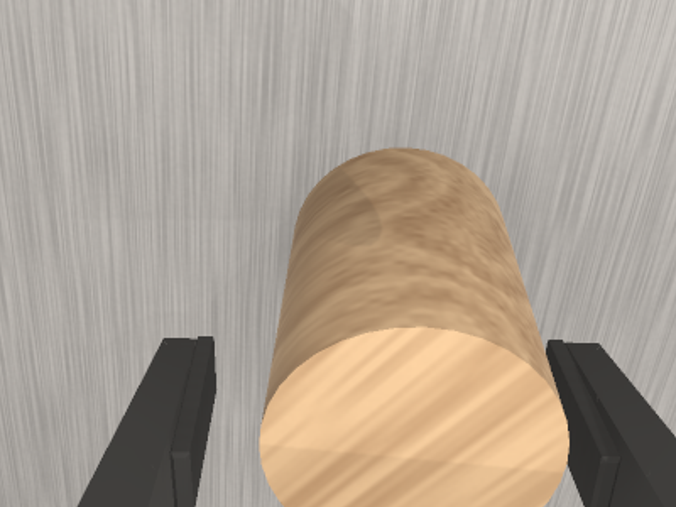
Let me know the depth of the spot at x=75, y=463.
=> Estimated at 0.152 meters.
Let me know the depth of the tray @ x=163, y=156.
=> Estimated at 0.121 meters.
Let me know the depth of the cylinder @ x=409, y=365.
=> Estimated at 0.081 meters.
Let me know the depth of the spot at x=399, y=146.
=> Estimated at 0.119 meters.
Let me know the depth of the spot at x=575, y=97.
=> Estimated at 0.115 meters.
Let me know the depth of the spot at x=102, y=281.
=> Estimated at 0.132 meters.
